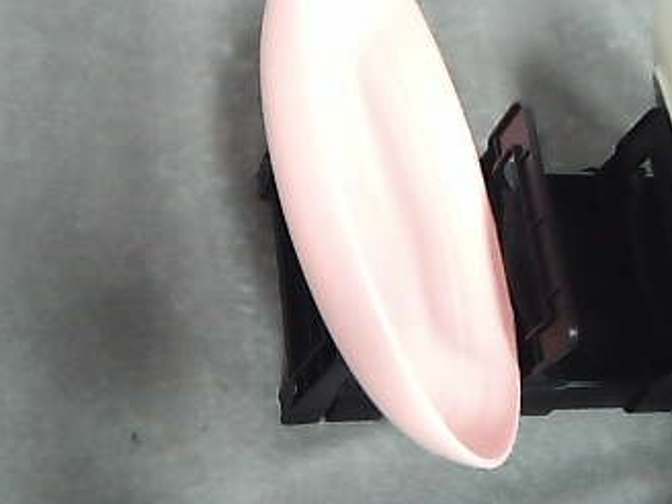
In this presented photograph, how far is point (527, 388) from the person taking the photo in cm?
39.4

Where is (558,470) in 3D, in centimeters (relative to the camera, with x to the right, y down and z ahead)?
(9.8, 9.6, 40.9)

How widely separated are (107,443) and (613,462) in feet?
0.732

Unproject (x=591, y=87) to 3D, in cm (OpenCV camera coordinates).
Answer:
(13.4, -8.6, 51.6)

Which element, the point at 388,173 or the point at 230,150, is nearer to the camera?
the point at 388,173

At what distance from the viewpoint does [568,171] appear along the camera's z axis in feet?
1.598

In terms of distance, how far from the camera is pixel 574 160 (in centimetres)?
49.1

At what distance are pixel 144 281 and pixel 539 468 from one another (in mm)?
191

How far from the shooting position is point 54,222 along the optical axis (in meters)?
0.396

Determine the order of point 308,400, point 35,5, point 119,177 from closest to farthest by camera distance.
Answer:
1. point 308,400
2. point 119,177
3. point 35,5

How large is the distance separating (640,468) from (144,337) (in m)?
0.228

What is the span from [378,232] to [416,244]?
0.099ft

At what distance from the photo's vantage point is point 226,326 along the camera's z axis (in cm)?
39.7

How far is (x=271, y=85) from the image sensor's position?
0.261 meters

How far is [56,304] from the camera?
14.96 inches

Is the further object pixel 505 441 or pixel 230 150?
pixel 230 150

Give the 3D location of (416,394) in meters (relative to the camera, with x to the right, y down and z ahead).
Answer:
(0.022, 0.039, 0.253)

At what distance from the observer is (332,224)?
9.55 inches

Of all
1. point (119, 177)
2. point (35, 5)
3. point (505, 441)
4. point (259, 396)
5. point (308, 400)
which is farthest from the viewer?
point (35, 5)

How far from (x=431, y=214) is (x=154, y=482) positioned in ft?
0.508

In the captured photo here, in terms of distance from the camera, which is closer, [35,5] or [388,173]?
[388,173]

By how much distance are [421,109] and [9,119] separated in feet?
0.592

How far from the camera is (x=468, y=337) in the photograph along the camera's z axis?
0.374m
